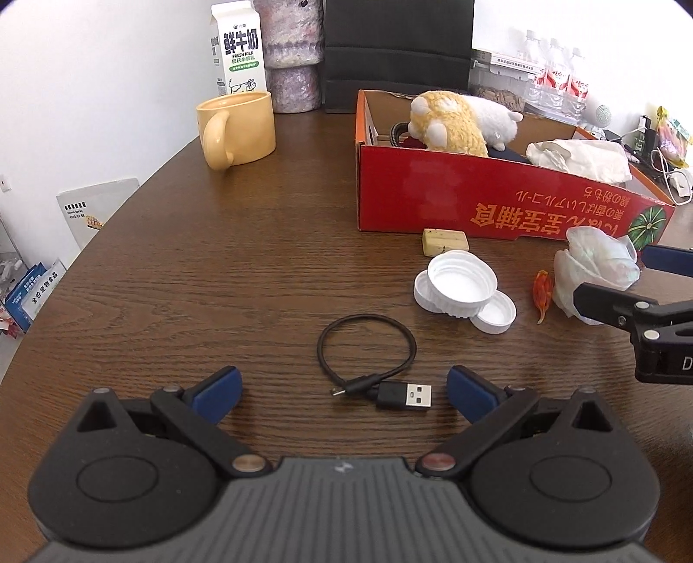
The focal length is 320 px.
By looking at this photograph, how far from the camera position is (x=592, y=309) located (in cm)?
13.7

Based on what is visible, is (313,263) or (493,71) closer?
(313,263)

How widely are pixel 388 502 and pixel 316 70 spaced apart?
2.048 feet

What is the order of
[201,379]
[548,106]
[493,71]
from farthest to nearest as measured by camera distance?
[548,106] → [493,71] → [201,379]

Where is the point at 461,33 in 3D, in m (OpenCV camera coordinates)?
(0.197, -0.430, 0.391)

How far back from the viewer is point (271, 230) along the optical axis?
25.1 centimetres

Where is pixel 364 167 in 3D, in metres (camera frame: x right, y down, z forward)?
(0.013, -0.081, 0.205)

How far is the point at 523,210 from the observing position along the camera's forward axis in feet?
0.707

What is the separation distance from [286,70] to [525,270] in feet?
1.675

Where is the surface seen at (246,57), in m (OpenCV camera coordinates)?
(-0.160, -0.378, 0.411)

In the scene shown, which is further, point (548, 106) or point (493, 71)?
point (548, 106)

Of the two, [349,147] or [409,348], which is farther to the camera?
[349,147]

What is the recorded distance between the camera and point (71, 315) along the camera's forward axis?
0.185 m

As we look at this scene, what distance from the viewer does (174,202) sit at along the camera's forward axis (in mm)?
295

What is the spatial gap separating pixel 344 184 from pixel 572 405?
0.280 meters

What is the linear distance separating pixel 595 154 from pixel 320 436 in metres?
0.344

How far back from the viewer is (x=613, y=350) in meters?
0.161

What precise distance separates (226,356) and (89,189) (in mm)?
1006

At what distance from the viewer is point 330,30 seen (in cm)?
41.6

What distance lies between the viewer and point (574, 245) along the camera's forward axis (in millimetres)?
166

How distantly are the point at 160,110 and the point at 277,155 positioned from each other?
0.517 m

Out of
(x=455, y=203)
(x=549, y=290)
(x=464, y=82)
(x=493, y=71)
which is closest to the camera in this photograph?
(x=549, y=290)

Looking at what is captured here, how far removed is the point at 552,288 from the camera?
7.36 inches
